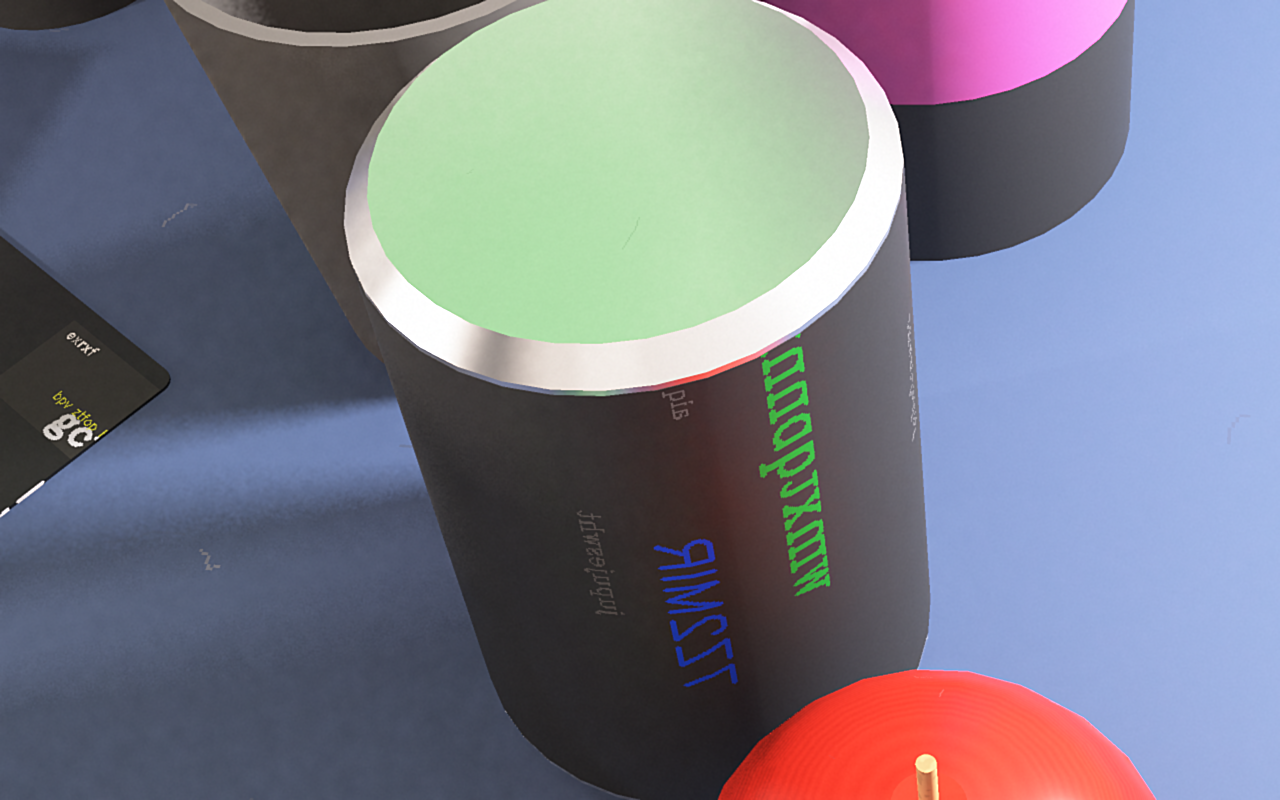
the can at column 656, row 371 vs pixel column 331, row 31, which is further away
pixel column 331, row 31
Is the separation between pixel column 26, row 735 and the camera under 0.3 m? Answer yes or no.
no
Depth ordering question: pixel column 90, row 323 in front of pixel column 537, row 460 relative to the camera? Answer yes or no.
no
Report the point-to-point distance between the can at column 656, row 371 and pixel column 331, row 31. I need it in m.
approx. 0.169 m
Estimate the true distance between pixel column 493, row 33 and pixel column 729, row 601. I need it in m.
approx. 0.085 m
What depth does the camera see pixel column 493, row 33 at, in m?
approx. 0.316 m
